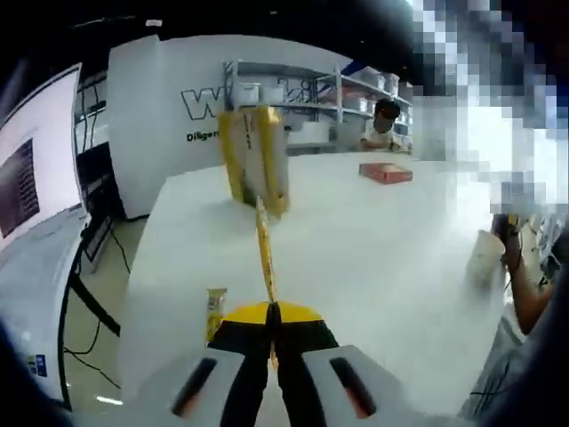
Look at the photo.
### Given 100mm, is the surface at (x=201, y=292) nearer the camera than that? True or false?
false

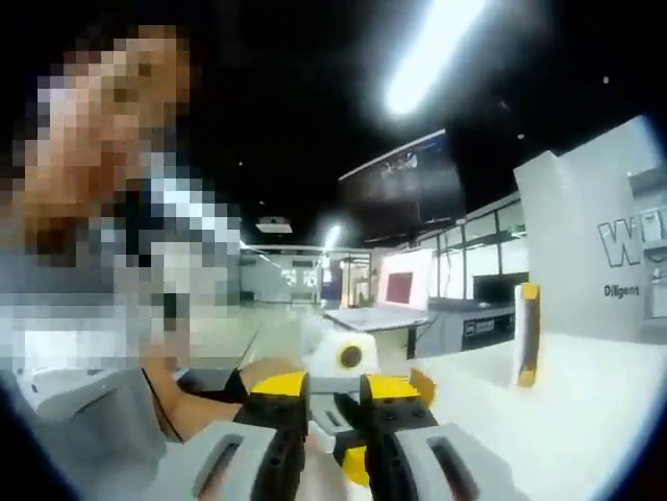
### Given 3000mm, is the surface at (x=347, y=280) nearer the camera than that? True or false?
false

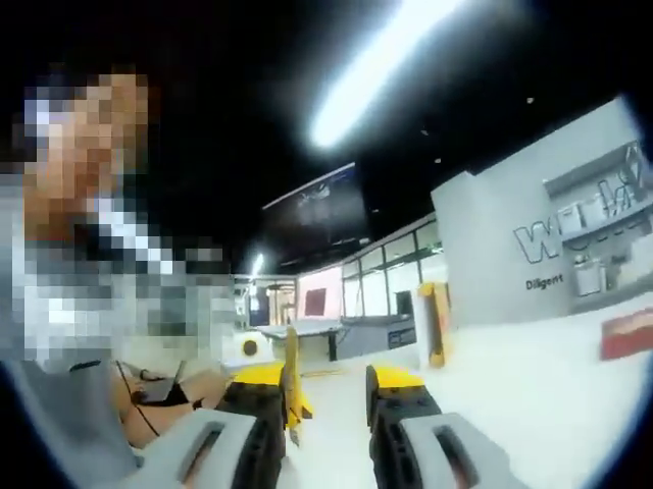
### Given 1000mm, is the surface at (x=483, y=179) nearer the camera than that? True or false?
false

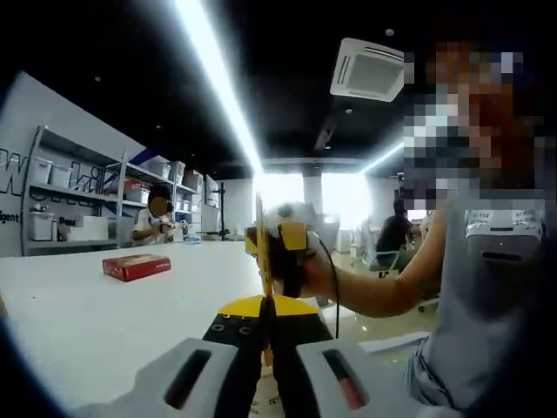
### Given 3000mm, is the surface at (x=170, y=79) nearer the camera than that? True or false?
true

